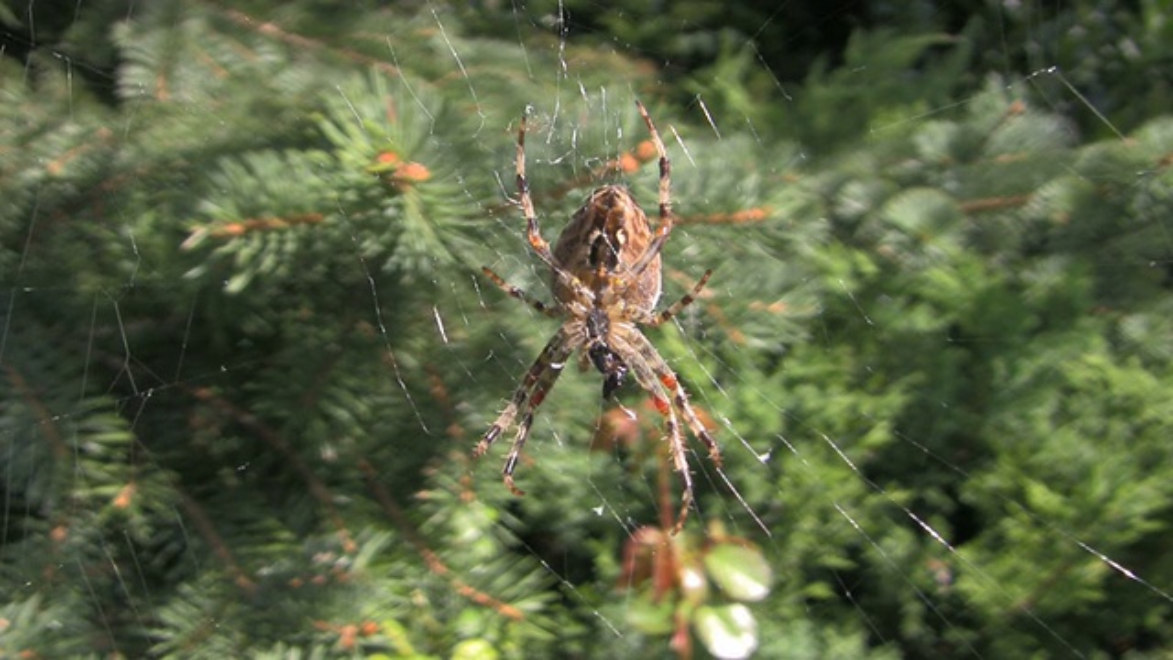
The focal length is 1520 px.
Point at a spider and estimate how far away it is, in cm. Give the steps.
Position in the image: (602, 310)
Opposite edges: (638, 101), (675, 530)
Apparent size = √((675 − 638)² + (530 − 101)²) = 431 px
Physical size ≈ 5.6 cm
Distance = focal length × physical size / apparent size = 1520 × 5.6 / 431 = 19.7 cm
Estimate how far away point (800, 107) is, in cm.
21.9
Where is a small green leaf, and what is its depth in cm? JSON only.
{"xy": [739, 571], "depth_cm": 18.2}
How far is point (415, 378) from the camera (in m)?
0.19
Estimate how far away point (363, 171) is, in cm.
17.1
